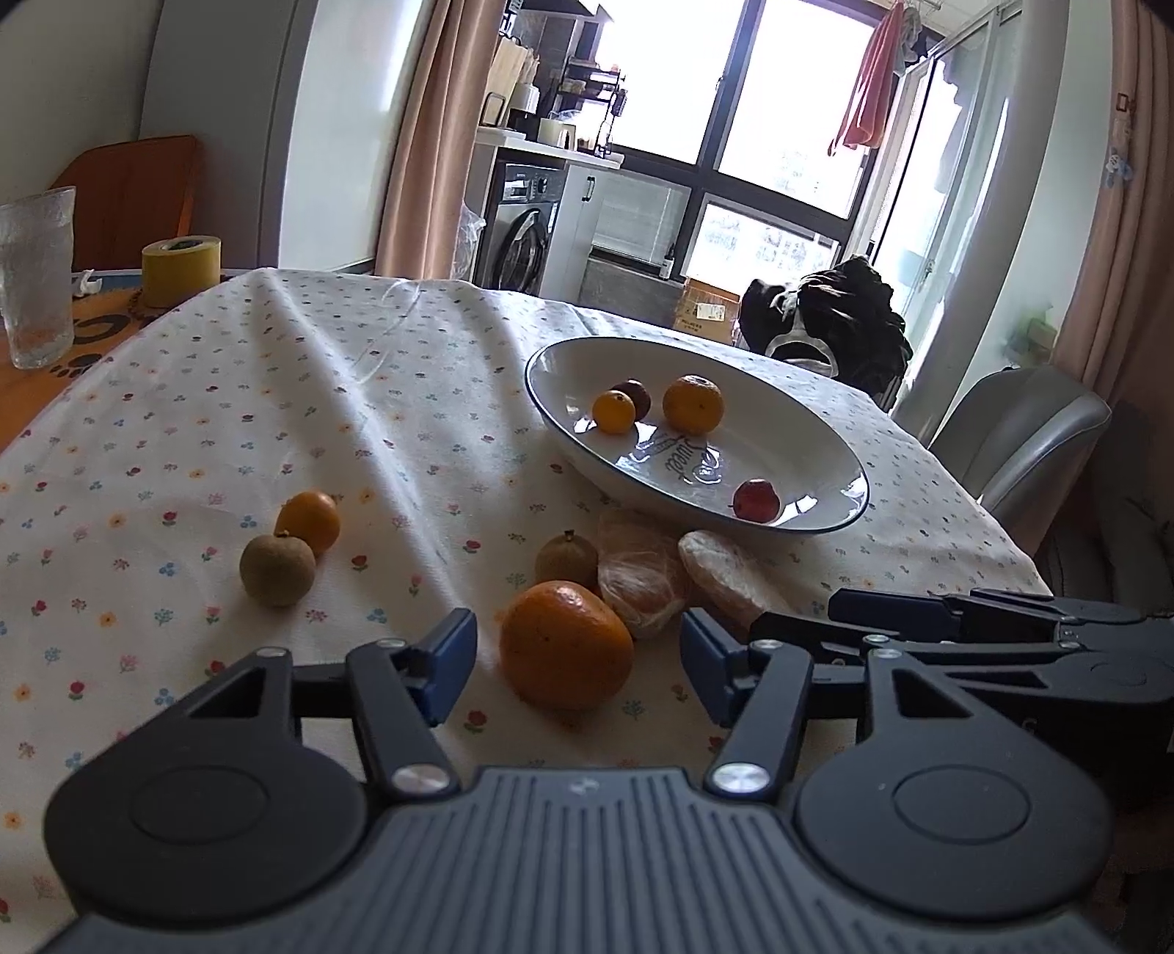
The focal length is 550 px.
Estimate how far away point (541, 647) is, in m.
0.156
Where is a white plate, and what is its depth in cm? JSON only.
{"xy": [808, 492], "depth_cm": 30.8}
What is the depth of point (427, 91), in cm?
93.5
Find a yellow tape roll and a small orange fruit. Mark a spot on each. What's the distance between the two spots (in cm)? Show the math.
Yellow tape roll: pixel (181, 269), depth ≈ 34.9 cm
Small orange fruit: pixel (569, 650), depth ≈ 15.7 cm
Gap across the image ≈ 41.5 cm
Depth gap = 34.9 - 15.7 = 19.2 cm
Total distance = sqrt(gap across the image^2 + depth gap^2) = sqrt(41.5^2 + 19.2^2) = 45.7 cm
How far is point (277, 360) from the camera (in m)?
0.303
